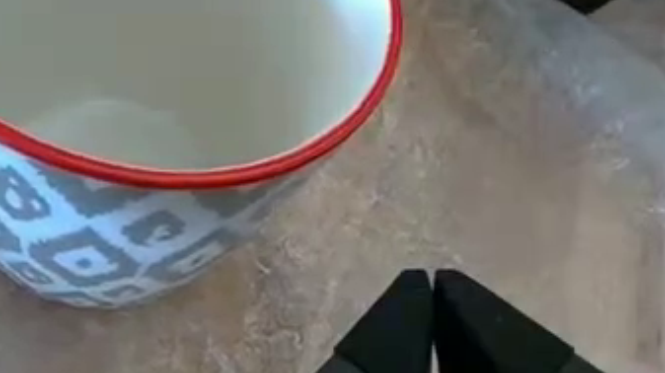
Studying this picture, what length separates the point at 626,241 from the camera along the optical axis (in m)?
0.27

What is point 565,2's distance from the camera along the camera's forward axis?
0.29m

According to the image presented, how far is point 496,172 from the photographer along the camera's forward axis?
25.3cm

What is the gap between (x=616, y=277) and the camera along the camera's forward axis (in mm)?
256

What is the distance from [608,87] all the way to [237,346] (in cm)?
22.1

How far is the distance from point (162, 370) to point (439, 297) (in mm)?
112

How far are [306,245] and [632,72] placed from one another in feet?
0.68

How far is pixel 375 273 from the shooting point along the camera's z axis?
0.21m

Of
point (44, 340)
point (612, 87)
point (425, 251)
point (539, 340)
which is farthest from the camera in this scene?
point (612, 87)

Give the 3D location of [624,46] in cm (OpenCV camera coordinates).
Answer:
(15.3, -7.3, 32.4)

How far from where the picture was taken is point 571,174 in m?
0.27

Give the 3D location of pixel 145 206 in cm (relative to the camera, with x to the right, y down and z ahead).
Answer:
(-2.8, 0.3, 9.8)

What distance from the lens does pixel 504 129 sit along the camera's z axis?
265 millimetres

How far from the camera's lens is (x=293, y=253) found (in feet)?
0.68

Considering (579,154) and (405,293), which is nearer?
(405,293)

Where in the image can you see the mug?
[115,83]

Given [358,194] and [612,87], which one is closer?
[358,194]

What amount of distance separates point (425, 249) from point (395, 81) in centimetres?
7.0
